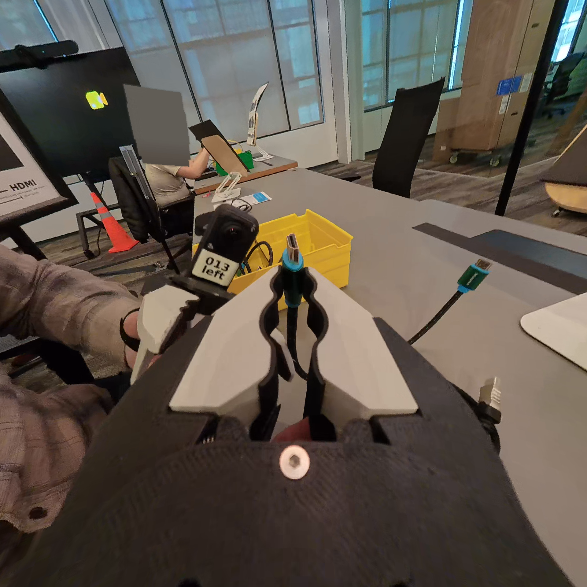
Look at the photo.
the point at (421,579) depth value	3.7 cm.
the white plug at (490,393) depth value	24.3 cm.
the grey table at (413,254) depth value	53.6 cm.
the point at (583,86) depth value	370.2 cm.
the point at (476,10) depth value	262.8 cm.
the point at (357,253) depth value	58.7 cm.
